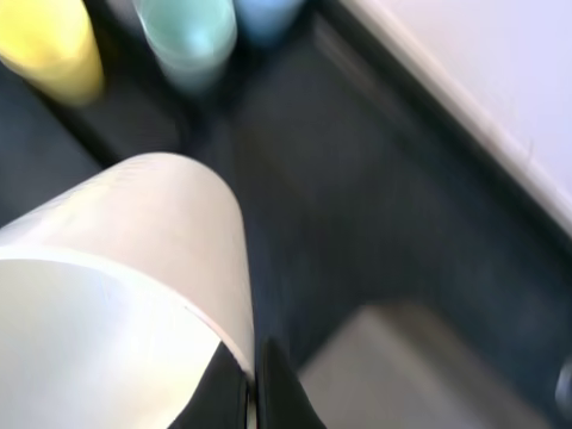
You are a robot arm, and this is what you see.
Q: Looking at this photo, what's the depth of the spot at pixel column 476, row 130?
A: 406 mm
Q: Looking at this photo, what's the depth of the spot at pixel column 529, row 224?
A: 427 mm
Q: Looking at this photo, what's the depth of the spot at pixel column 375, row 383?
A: 379 mm
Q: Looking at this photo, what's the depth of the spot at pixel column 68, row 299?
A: 104 mm
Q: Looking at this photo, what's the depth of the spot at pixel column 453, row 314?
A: 402 mm
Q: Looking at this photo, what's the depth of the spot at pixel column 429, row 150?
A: 411 mm
